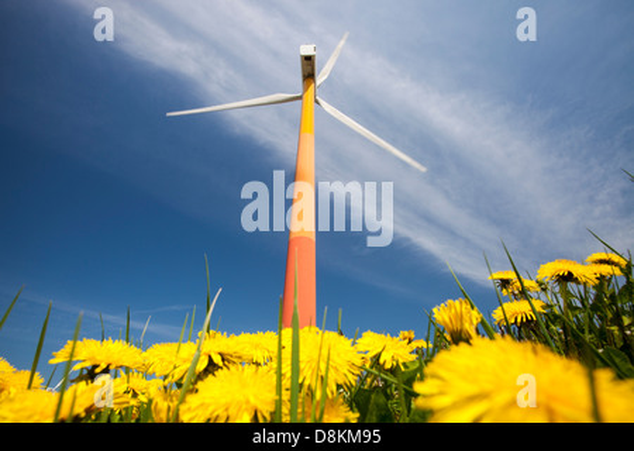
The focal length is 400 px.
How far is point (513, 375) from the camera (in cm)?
14.7
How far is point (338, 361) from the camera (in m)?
0.20
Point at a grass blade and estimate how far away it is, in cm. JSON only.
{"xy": [193, 361], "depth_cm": 18.5}
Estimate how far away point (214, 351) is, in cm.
21.4
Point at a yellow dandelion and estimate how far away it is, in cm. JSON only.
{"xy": [233, 396], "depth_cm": 17.7}
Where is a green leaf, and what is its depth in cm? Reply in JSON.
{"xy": [38, 347], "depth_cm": 19.3}
